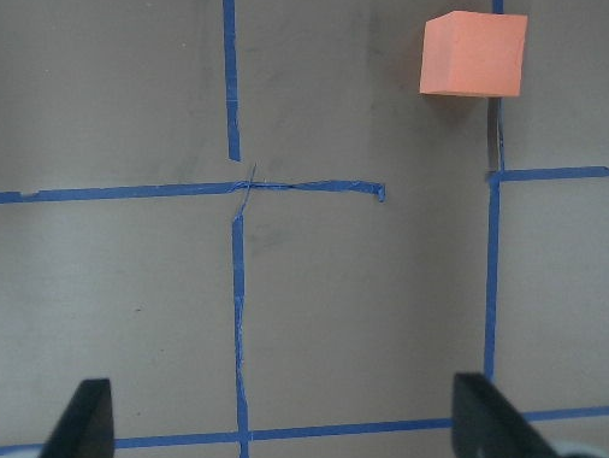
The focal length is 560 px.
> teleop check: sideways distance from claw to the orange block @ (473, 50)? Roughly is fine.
Right: 17 centimetres
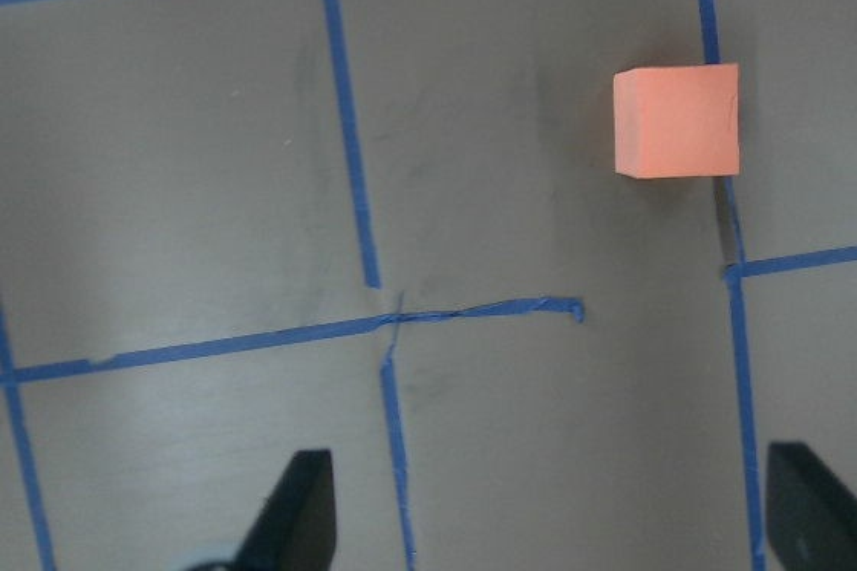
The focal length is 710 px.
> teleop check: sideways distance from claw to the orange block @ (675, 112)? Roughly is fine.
Right: 9 centimetres
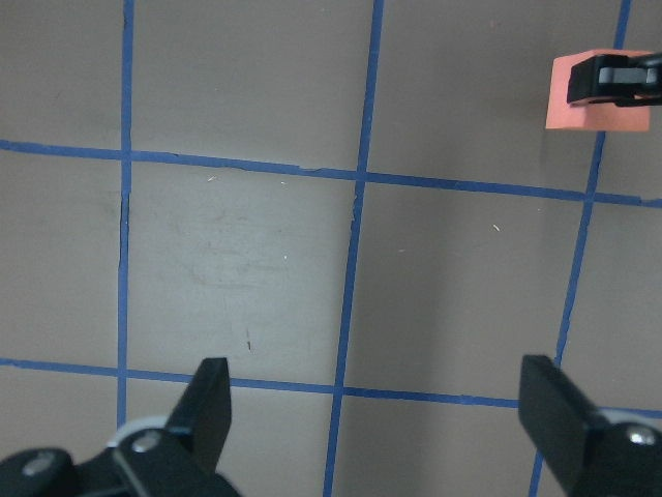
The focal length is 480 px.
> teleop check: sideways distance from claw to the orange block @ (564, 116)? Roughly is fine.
Right: 18 centimetres
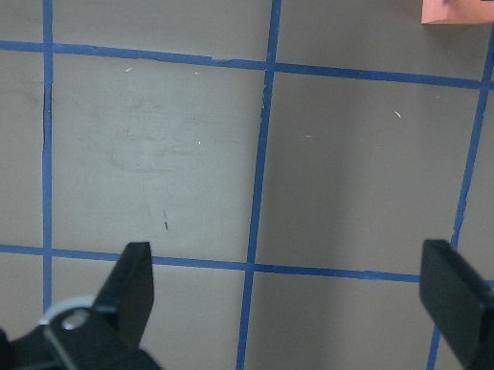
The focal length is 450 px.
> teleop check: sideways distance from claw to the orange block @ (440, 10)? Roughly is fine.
Right: 16 centimetres
